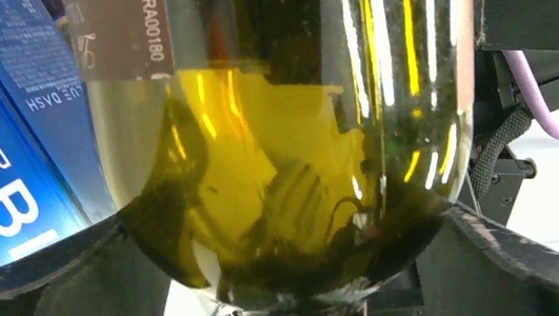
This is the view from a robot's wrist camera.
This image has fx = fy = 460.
Do you think the surface at (534, 32) or the surface at (385, 80) is closer to the camera?
1) the surface at (534, 32)
2) the surface at (385, 80)
Answer: 2
From the surface at (216, 185), how far is the surface at (55, 297)?
Answer: 0.030 meters
Tell me the distance between the surface at (301, 38) and the surface at (385, 80).
Answer: 0.015 meters
Depth to the surface at (208, 113), please.
1) 0.077 meters
2) 0.141 meters
3) 0.477 meters
4) 0.259 meters
Answer: 1
